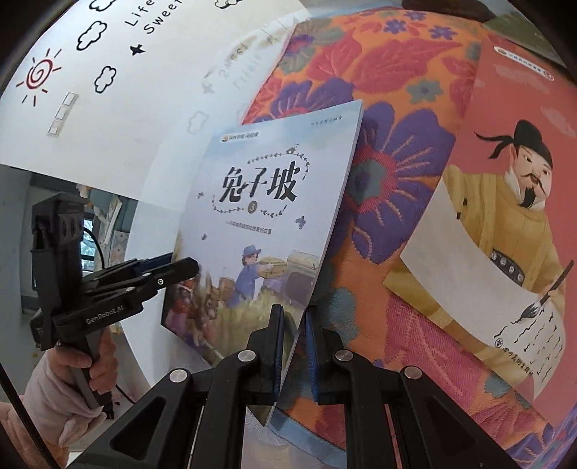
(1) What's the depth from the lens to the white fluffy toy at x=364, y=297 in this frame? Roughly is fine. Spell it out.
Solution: not in the image
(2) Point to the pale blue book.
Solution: x=259, y=216
